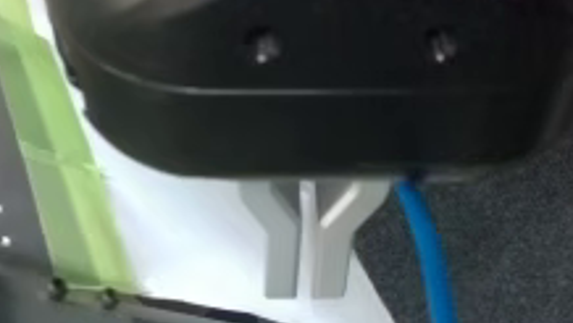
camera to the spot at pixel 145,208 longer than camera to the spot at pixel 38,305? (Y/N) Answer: Y
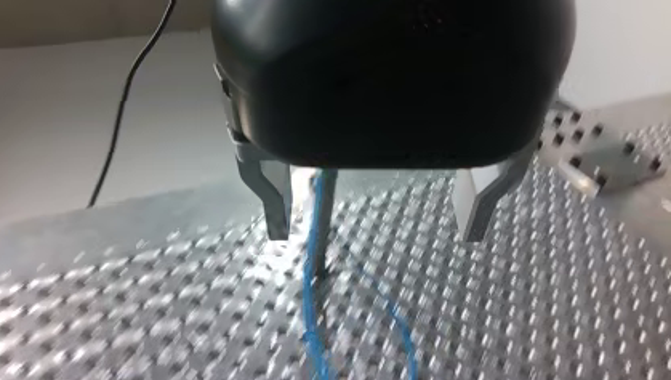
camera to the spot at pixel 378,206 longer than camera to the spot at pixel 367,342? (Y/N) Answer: Y
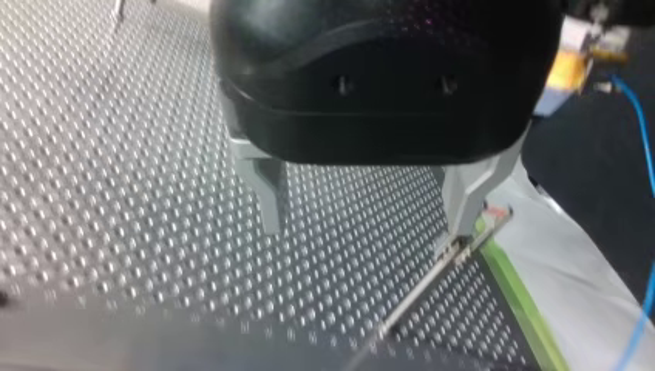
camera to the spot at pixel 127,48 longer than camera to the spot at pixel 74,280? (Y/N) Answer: Y
